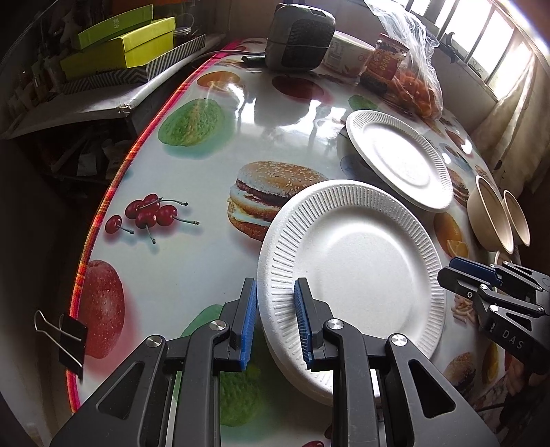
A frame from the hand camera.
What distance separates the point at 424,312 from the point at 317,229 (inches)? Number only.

4.9

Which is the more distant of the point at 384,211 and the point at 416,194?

point at 416,194

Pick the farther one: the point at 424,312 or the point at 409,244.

point at 409,244

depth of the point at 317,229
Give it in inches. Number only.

6.0

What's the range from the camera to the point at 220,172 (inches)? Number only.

7.0

